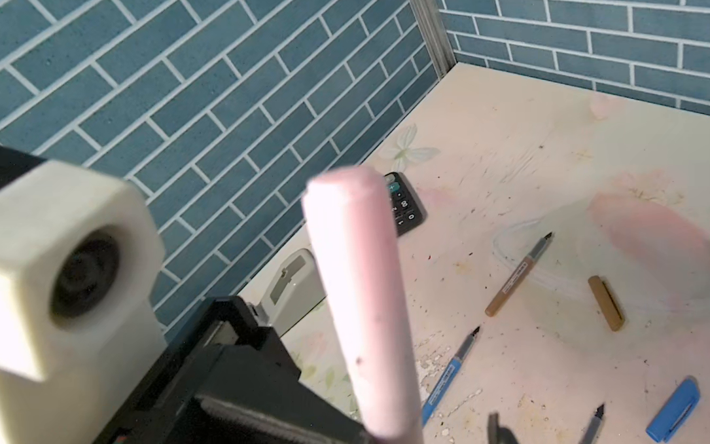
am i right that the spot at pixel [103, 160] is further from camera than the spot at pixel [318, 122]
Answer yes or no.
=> No
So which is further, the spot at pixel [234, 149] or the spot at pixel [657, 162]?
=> The spot at pixel [234, 149]
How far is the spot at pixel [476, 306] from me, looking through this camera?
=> About 51 cm
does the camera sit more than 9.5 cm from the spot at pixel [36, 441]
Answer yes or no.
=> Yes
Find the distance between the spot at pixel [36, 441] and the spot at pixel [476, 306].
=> About 45 cm
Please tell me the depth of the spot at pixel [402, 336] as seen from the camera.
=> About 8 cm
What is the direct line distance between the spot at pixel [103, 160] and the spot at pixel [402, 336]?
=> About 62 cm
